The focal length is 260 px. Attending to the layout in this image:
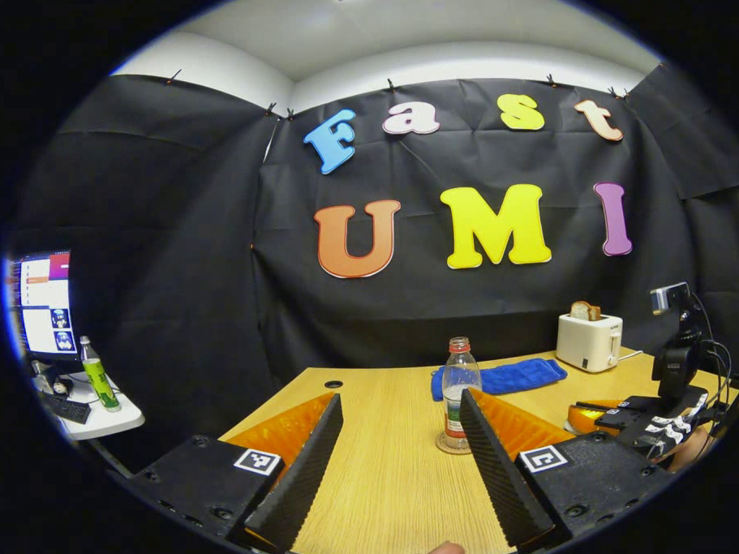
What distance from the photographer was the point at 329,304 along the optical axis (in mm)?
796

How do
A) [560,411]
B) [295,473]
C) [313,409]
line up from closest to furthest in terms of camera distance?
[295,473] < [313,409] < [560,411]

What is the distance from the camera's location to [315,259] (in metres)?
0.832

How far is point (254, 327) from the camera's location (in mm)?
814

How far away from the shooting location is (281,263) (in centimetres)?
84.5

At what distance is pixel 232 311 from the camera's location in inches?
29.87

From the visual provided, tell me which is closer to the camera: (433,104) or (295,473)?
(295,473)

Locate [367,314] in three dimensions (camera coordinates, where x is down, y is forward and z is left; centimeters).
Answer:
(12.5, 76.2, 0.6)

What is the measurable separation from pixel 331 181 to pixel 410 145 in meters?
0.316

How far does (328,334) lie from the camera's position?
0.801m

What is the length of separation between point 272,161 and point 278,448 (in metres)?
1.123

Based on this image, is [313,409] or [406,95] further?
[406,95]

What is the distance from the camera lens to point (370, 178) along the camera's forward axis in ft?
2.754

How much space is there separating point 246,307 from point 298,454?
82.4 cm

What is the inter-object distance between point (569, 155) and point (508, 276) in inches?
23.53

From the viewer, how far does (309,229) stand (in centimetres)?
85.7

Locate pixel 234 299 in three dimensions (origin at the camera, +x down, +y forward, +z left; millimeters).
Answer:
(78, 772, 451)

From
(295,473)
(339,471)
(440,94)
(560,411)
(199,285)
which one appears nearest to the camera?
(295,473)

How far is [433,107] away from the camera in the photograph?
80.4cm

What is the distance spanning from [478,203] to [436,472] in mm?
771

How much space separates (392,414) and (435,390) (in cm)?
13.1

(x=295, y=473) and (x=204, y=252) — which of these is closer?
(x=295, y=473)

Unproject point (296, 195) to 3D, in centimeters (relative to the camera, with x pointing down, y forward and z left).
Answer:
(-33.7, 88.7, 27.5)
